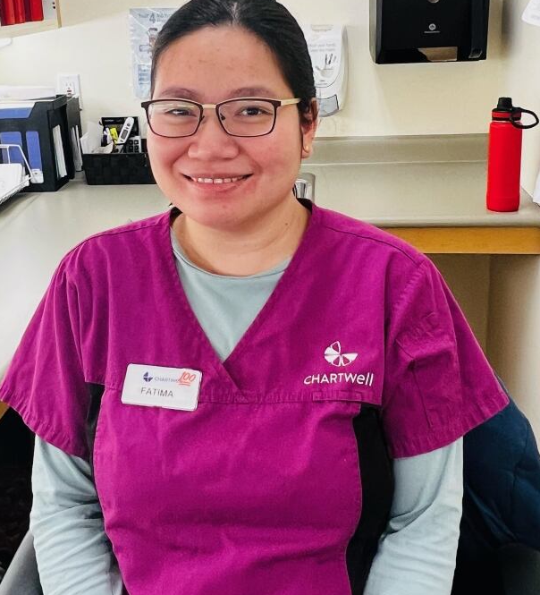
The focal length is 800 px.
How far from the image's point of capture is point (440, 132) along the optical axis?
2.56 m

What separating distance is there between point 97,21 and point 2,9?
0.43 metres

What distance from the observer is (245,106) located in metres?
0.97

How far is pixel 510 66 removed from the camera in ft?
7.80

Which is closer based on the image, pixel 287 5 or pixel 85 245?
pixel 85 245

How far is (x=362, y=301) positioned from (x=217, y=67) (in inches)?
13.0

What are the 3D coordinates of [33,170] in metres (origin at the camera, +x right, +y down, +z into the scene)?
(-0.71, -0.38, 2.44)

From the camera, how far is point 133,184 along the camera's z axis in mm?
2520

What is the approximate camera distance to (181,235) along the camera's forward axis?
109 centimetres

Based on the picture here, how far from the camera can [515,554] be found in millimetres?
968

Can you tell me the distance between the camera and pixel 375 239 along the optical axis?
3.38 ft

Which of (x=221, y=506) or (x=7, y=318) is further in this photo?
(x=7, y=318)

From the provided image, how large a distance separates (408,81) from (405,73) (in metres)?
0.03

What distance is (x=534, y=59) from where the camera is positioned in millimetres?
2065

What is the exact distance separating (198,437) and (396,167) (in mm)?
1746

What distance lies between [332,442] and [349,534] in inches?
4.7

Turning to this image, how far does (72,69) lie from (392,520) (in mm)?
2053

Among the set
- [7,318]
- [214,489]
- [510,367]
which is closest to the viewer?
[214,489]

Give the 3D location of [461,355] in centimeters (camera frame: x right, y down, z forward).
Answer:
(24, 7, 101)

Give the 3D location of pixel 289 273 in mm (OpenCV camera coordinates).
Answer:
(24, -30, 1006)

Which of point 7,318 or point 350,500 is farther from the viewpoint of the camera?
point 7,318

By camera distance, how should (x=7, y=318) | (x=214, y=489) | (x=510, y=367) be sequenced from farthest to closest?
(x=510, y=367) → (x=7, y=318) → (x=214, y=489)

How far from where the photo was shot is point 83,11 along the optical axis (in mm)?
2545
